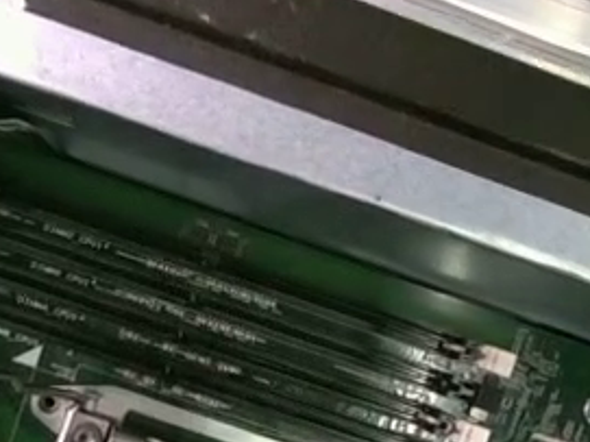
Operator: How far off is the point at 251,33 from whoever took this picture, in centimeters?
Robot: 8.5 centimeters
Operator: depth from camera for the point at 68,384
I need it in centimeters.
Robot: 22.4 centimeters
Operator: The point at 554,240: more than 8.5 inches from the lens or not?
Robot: no
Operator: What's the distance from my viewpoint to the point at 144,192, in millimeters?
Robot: 230 millimeters
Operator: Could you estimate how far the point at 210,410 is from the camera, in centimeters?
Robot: 22.9 centimeters
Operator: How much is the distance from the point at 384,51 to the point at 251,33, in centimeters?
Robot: 1.3 centimeters
